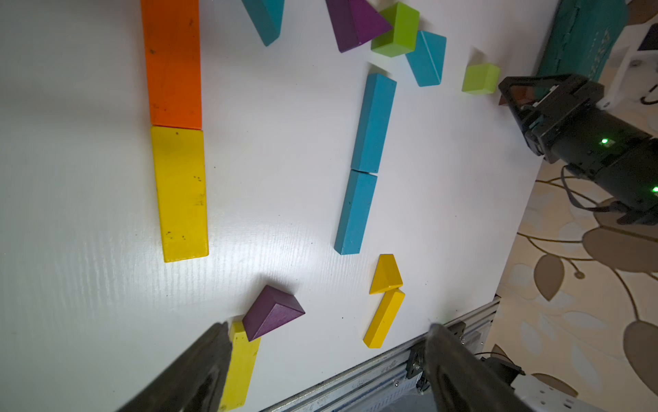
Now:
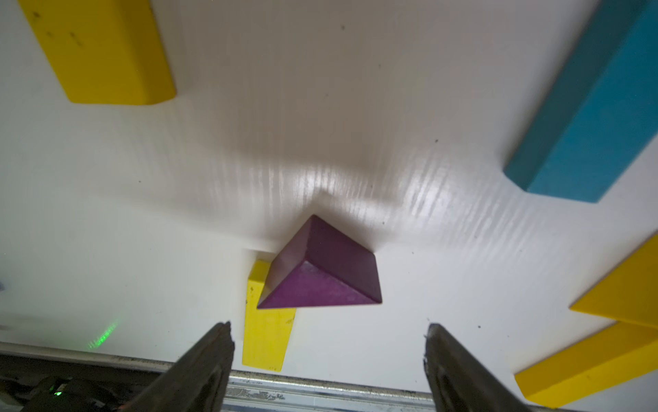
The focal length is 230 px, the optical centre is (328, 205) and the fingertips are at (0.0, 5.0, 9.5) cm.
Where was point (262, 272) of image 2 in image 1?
[239, 327]
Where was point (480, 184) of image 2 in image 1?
[326, 253]
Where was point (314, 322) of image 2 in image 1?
[269, 349]
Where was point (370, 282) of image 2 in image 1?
[299, 306]
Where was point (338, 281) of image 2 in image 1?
[288, 308]
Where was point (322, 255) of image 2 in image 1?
[279, 300]
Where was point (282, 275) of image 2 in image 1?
[261, 317]
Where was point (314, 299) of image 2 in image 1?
[278, 323]
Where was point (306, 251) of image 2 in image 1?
[273, 300]
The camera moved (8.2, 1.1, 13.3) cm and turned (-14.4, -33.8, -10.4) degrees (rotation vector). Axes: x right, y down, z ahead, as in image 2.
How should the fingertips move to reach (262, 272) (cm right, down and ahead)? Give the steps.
In image 1: (239, 327)
Lens distortion: small
Without the rotation = (239, 327) rotated by (14.4, 33.8, 10.4) degrees = (368, 251)
Disparity in x = 368 - 262 = 106 px
Pixels from centre = 368 - 328 = 40 px
Depth = (focal length * move right - pixels from centre * move ahead) / disparity = (230 * 8.2 - 40 * 13.3) / 106 = (1886 - 532) / 106 = 1354 / 106 = 12.8 cm
Right of the camera ≈ -3.7 cm
Down from the camera ≈ 3.5 cm
From the fingertips = (right, down, depth) - fingertips = (-3.7, 3.5, 12.8) - (0.0, 5.0, 9.5) = (-3.7, -1.5, 3.3) cm
Would closing now pinch that exact spot? no
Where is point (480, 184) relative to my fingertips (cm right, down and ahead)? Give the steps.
In image 1: (326, 253)
Lens distortion: small, but non-square pixels can throw off triangulation
Estimated depth ≈ 10.0 cm
Right of the camera = (x - centre x) * depth / focal length = (480 - 328) * 10.0 / 230 = 6.6 cm
Down from the camera = (y - centre y) * depth / focal length = (184 - 205) * 10.0 / 230 = -0.9 cm
From the fingertips = (right, down, depth) - fingertips = (6.6, -0.9, 10.0) - (0.0, 5.0, 9.5) = (6.6, -5.9, 0.5) cm
Would closing now pinch that exact spot? no
